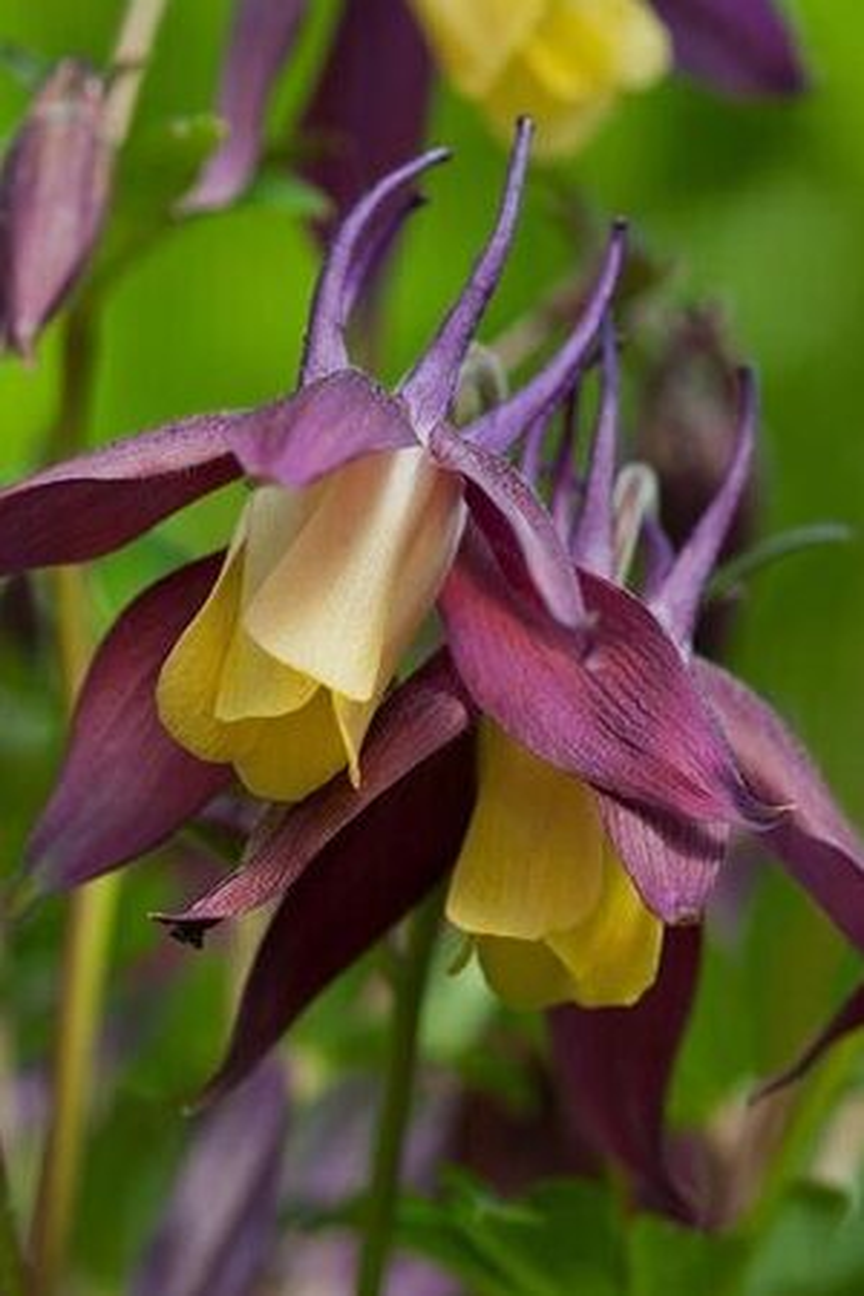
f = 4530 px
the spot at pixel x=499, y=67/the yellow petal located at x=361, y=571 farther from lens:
The spot at pixel x=499, y=67.
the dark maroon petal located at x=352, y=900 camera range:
216mm.
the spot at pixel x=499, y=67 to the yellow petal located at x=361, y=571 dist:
84mm.
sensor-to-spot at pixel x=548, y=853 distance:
207mm.
